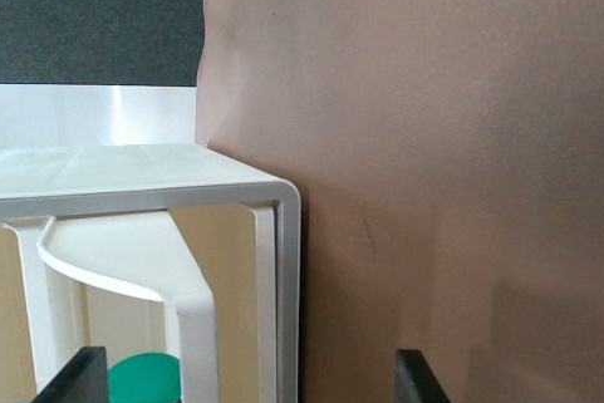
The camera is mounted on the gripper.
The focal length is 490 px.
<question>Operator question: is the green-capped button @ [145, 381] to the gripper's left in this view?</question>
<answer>Yes</answer>
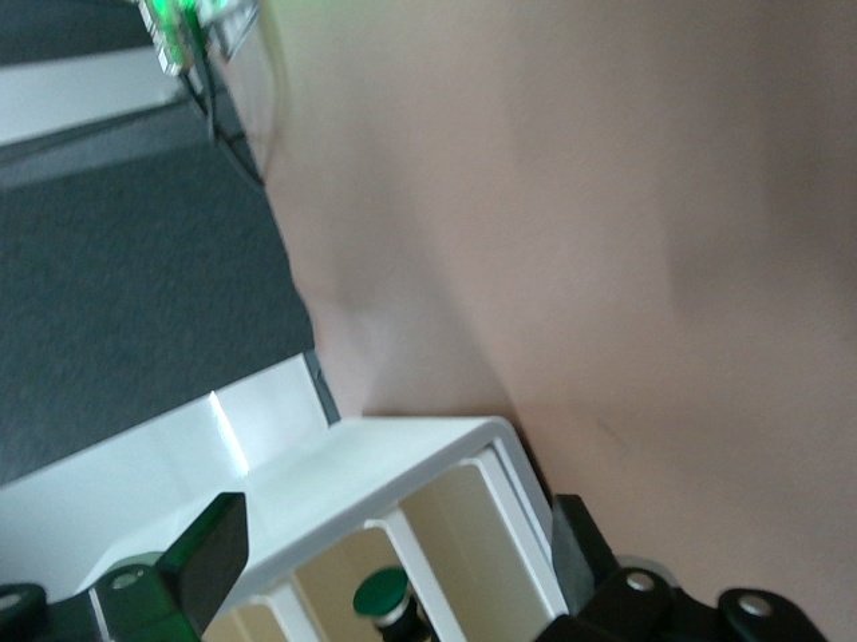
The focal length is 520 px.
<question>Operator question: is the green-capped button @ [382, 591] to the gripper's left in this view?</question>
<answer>Yes</answer>
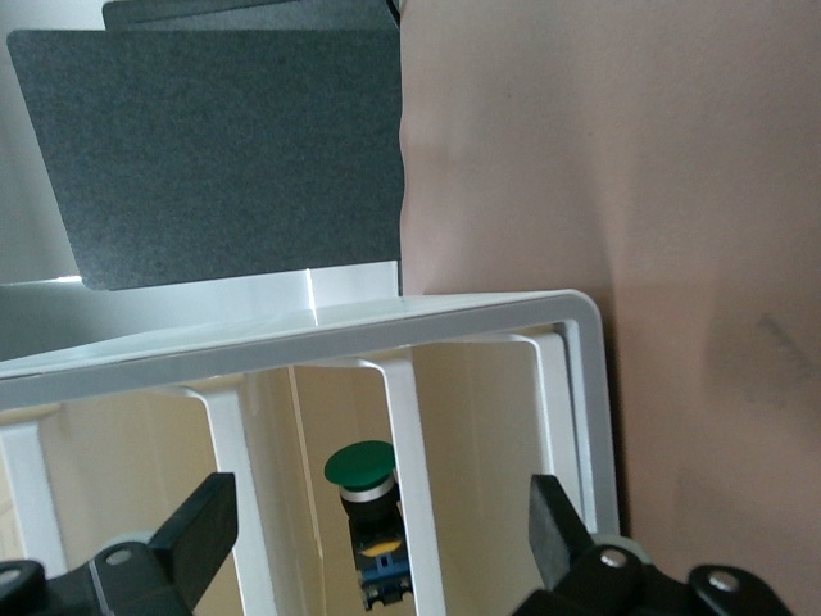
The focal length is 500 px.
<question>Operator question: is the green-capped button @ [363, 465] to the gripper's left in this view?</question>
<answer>Yes</answer>
